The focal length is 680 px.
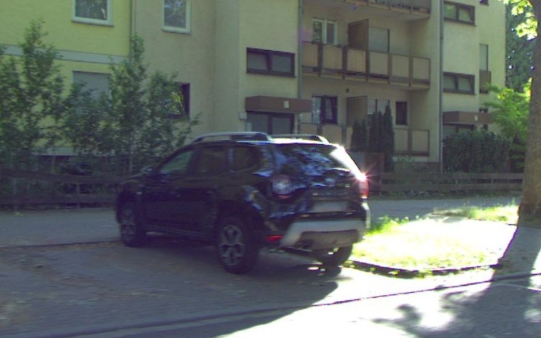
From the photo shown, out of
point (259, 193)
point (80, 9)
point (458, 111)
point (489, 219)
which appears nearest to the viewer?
point (259, 193)

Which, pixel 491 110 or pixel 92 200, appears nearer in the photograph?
pixel 92 200

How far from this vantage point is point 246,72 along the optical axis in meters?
22.0

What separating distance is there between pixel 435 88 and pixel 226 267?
21585 mm

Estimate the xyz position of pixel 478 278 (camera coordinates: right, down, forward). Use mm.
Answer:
(2401, 1229, 8547)

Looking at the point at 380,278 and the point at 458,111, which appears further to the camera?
the point at 458,111

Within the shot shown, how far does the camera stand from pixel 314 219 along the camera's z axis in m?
8.06

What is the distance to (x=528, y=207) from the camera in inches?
636

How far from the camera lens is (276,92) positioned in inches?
857

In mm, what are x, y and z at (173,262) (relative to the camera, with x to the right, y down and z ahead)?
(-1233, 1130, 8438)

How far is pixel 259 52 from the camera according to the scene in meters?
22.5

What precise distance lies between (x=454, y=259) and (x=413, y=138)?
18888 millimetres

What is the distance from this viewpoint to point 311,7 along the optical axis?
25643 millimetres

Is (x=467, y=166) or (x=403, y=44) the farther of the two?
(x=403, y=44)

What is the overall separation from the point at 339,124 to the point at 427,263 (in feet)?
54.4

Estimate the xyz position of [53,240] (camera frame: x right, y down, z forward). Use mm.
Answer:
(-3236, 1049, 9793)

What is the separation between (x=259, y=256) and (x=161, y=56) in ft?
44.3

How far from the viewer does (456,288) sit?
7756 mm

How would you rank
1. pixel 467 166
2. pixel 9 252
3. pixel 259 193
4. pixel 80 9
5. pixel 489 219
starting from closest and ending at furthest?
pixel 259 193, pixel 9 252, pixel 489 219, pixel 80 9, pixel 467 166

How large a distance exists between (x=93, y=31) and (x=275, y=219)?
553 inches

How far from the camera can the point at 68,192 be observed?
47.3 ft

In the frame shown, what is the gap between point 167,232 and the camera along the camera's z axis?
11.1 meters

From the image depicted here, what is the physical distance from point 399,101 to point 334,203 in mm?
21515
